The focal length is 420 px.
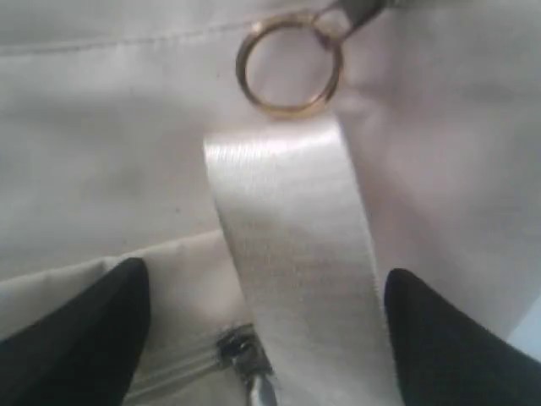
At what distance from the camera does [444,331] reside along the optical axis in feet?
0.283

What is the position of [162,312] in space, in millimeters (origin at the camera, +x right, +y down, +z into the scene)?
(-29, 34, 113)

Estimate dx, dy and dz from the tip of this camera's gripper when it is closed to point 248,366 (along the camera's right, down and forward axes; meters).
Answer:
(-0.005, 0.019, -0.003)

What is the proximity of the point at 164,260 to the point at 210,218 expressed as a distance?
0.057ft

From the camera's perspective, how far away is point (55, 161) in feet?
0.373

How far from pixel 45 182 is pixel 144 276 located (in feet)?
0.120

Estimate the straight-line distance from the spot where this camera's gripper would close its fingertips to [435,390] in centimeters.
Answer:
4.9

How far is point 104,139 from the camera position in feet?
0.382

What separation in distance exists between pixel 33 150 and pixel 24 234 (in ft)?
0.074

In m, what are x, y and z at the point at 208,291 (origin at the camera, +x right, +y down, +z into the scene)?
(-0.017, 0.029, 0.116)

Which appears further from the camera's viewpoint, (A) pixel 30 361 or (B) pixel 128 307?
(B) pixel 128 307

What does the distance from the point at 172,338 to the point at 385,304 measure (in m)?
0.060

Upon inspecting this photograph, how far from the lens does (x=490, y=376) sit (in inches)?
2.74

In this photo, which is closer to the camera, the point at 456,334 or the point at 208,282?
the point at 456,334

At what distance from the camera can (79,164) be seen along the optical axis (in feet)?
0.377

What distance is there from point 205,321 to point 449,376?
0.062 m

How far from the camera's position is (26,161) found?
4.42 inches

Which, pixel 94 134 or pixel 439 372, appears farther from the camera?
pixel 94 134

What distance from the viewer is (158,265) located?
11.3cm

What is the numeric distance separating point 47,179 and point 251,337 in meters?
0.070

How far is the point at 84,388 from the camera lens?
8.1cm

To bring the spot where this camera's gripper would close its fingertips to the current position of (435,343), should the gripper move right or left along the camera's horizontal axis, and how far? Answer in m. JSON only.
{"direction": "right", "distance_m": 0.036}

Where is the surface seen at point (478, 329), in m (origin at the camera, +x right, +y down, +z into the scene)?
(0.043, 0.030, 0.087)

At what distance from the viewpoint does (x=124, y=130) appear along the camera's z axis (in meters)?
0.118
